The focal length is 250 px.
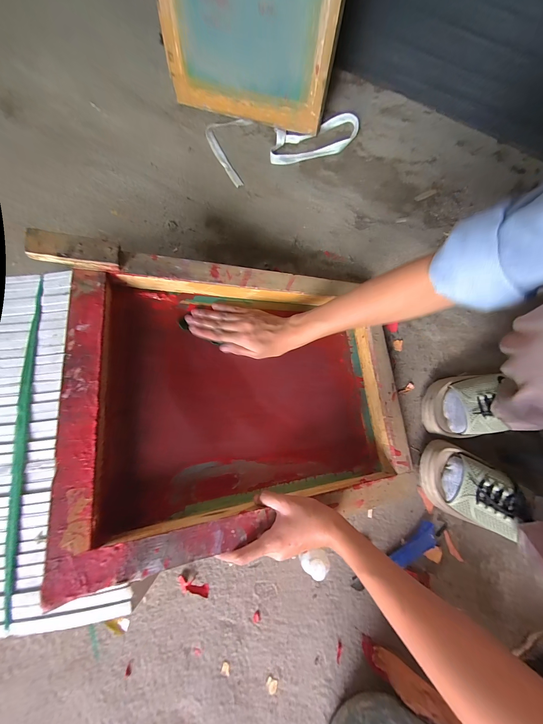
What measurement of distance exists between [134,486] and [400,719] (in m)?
0.453

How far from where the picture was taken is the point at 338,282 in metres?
0.444

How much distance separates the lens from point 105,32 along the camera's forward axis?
780mm

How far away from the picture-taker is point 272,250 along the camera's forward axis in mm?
534

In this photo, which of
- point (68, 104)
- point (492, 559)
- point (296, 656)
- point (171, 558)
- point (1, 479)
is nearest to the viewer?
point (171, 558)

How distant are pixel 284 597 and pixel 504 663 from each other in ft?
0.990

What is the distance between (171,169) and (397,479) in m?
0.795

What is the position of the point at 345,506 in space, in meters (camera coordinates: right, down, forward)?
(0.103, 0.203, 0.347)

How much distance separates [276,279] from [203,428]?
10.01 inches

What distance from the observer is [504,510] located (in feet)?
1.166

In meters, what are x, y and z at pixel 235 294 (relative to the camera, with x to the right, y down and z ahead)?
(-0.057, -0.108, 0.394)

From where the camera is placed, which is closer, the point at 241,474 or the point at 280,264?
the point at 241,474

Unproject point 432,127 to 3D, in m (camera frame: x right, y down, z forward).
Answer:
(0.414, -0.601, 0.635)

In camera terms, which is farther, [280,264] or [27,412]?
[280,264]

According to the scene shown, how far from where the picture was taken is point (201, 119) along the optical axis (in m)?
0.623

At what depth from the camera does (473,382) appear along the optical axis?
43.5cm

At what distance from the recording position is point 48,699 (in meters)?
0.349

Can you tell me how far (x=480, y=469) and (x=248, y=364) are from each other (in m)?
0.395

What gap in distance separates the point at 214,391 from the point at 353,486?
246mm

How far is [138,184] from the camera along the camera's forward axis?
57.3 centimetres

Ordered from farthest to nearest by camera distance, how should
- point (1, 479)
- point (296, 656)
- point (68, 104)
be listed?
point (68, 104)
point (296, 656)
point (1, 479)

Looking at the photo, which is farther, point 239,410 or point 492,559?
point 492,559

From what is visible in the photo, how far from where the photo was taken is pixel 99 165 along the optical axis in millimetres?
587
